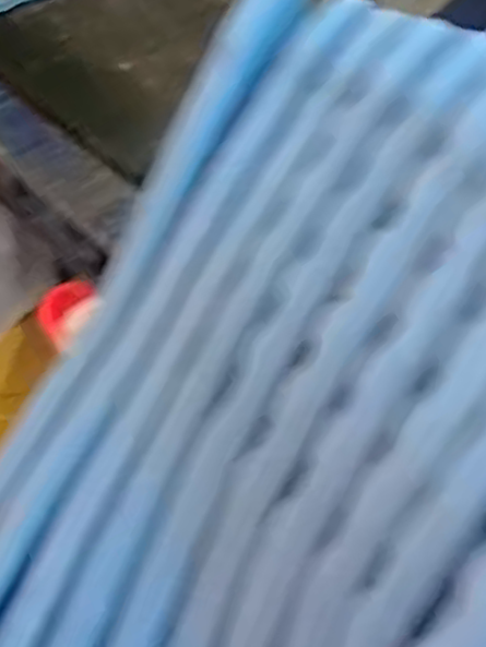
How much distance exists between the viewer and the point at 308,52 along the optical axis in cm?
21.6

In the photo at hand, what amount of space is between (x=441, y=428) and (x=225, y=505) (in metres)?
0.059

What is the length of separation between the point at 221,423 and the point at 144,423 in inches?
0.86

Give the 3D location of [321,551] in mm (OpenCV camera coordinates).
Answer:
(18, 50, 194)

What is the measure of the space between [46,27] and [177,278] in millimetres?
439

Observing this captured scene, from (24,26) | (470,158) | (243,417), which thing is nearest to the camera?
(470,158)

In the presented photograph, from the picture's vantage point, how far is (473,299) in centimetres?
17.4

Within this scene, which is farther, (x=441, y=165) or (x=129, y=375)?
(x=129, y=375)

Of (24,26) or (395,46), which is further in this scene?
(24,26)

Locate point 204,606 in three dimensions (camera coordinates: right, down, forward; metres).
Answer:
(-0.009, 0.067, 0.209)

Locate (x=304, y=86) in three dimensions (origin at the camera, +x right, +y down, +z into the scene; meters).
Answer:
(0.017, -0.066, 0.214)

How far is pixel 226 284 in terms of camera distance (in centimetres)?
21.1

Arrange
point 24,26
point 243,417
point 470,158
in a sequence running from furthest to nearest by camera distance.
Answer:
point 24,26 → point 243,417 → point 470,158

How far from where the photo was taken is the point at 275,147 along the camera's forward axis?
0.691ft

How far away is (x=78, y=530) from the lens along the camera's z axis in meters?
0.216

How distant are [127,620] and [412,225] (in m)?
0.119

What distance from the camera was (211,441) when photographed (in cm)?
20.8

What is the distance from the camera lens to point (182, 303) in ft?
0.706

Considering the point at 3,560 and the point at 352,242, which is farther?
the point at 3,560

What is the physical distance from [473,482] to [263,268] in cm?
7.1

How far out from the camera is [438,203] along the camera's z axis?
0.591ft

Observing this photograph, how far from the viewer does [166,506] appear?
0.692 feet
